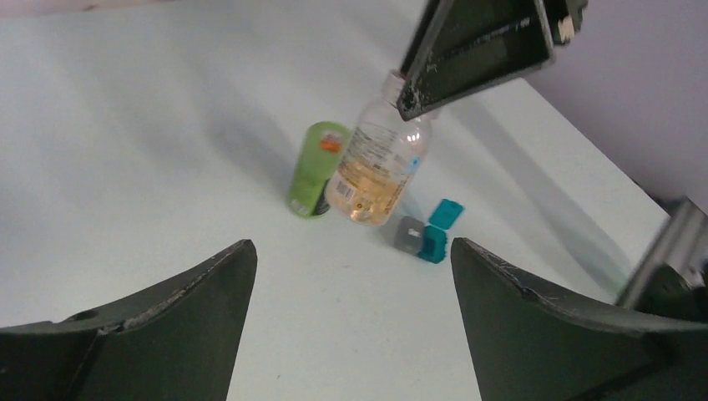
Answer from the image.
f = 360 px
Prompt: how far away is the spot at 268,160 from the spot at 311,302
I need it in centimeters. Tell me briefly.
Response: Taking depth into account, the spot at 311,302 and the spot at 268,160 are 17.4 cm apart.

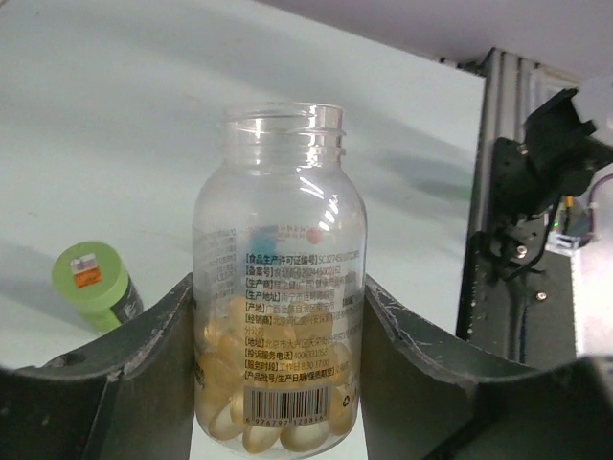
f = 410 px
Prompt: how far away is the spot at 579,120 from the spot at 587,86
I need it in centimeters. Tell me briefly.
Response: Taking depth into account, the spot at 587,86 and the spot at 579,120 are 3.3 cm apart.

